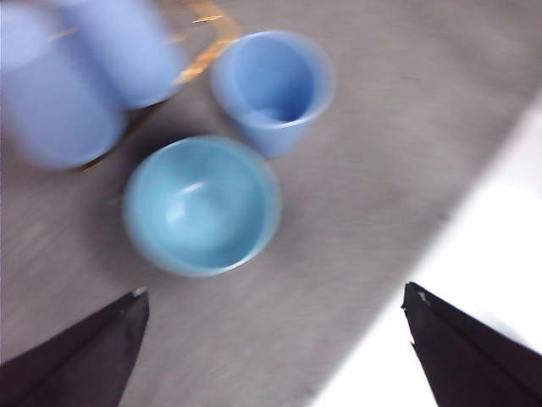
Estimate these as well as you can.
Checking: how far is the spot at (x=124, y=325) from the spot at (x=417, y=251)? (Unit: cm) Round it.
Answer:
34cm or so.
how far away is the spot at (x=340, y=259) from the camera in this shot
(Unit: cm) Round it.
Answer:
That's 38cm.
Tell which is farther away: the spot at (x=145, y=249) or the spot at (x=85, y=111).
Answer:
The spot at (x=145, y=249), it's more distant.
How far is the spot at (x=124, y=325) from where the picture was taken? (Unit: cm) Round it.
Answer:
11cm or so.
